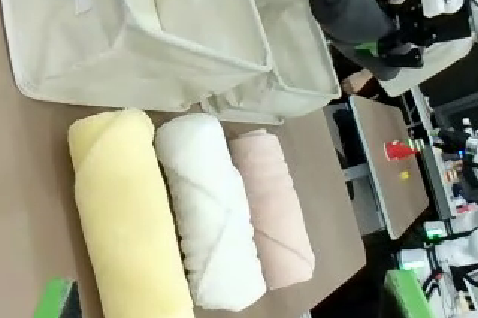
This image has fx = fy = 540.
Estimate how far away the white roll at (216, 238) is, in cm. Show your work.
Actual size ≈ 21.0 cm
Edge pixels: (187, 115), (234, 309)
Size in pixels = √((234 - 187)² + (309 - 115)²) = 200 px
Distance = focal length · actual size / size in pixels = 540 · 21.0 / 200 = 56.7 cm
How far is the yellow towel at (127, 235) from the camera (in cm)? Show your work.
Actual size ≈ 7.6 cm
Edge pixels: (87, 244), (173, 225)
Size in pixels = √((173 - 87)² + (244 - 225)²) = 88 px
Distance = focal length · actual size / size in pixels = 540 · 7.6 / 88 = 46.6 cm
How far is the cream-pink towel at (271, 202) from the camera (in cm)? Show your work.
Actual size ≈ 20.8 cm
Edge pixels: (252, 132), (293, 283)
Size in pixels = √((293 - 252)² + (283 - 132)²) = 156 px
Distance = focal length · actual size / size in pixels = 540 · 20.8 / 156 = 72.0 cm
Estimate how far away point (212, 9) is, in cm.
67.0
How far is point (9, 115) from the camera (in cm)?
43.3
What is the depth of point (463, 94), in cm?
423.0
